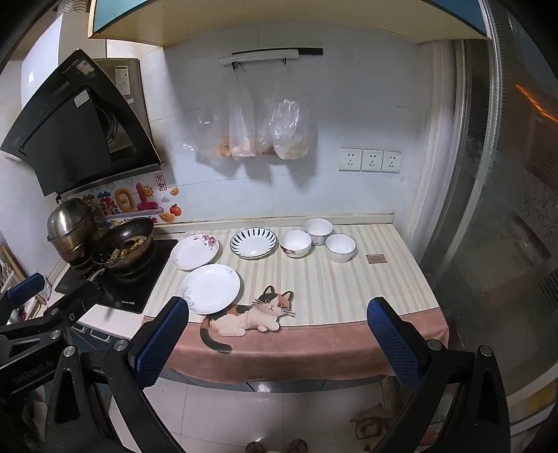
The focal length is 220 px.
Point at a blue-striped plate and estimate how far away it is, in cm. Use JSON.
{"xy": [253, 242], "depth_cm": 85.4}
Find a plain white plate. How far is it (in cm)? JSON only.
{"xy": [210, 288], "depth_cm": 67.7}
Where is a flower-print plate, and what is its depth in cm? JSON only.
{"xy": [195, 252], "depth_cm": 82.4}
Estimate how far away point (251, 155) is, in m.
0.629
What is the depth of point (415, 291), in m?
0.599
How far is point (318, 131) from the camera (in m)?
0.679
